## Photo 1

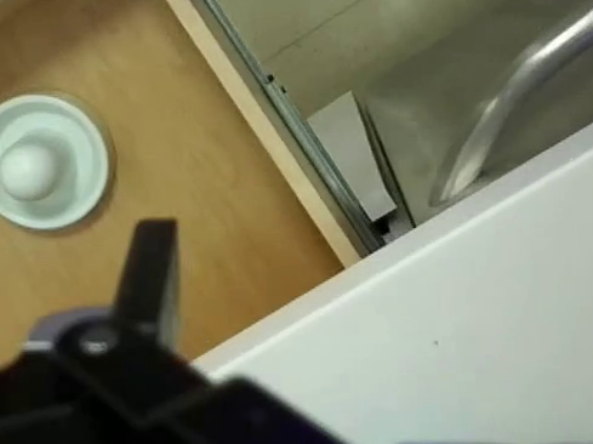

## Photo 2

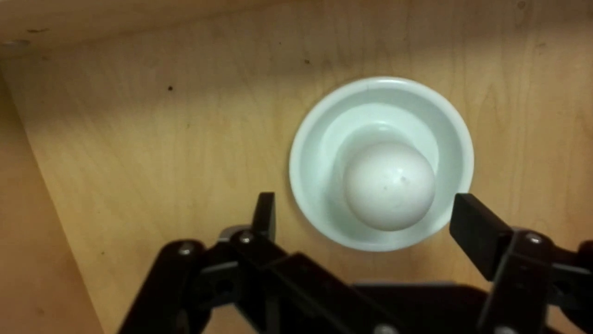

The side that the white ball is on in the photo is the right.
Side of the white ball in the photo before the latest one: left.
